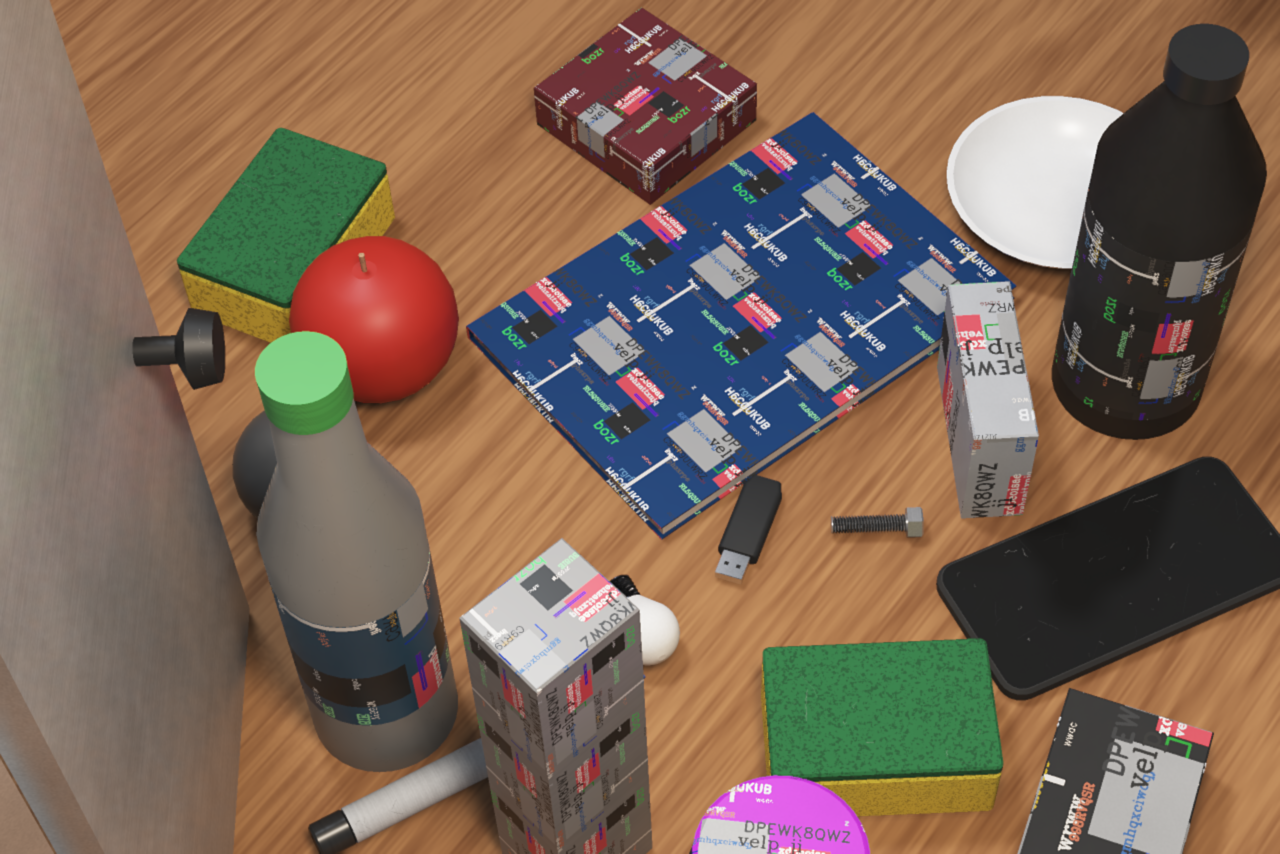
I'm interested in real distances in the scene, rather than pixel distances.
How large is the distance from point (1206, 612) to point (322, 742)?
36.8 cm

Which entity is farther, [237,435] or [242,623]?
[237,435]

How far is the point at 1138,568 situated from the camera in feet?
3.069

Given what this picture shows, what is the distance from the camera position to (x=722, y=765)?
0.897 m

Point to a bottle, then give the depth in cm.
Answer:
(350,568), 78.1 cm

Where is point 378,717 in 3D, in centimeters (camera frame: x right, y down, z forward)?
(-10.1, 11.2, 86.2)

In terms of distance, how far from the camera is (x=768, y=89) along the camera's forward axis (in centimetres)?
111.4

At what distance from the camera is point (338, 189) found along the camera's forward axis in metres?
1.031

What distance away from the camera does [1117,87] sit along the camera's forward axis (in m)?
1.108

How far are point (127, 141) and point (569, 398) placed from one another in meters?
0.281

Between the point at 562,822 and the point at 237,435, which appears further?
the point at 237,435

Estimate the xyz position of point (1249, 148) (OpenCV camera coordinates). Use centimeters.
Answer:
(23.7, -10.8, 86.6)

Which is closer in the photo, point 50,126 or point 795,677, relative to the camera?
point 50,126

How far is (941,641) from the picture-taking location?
883mm

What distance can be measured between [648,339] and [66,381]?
1.302 ft

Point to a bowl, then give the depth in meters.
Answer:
(1029,175), 1.070 meters

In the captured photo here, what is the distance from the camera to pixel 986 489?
944 millimetres

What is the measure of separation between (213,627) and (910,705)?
0.272 meters

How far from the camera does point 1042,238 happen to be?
41.23 inches
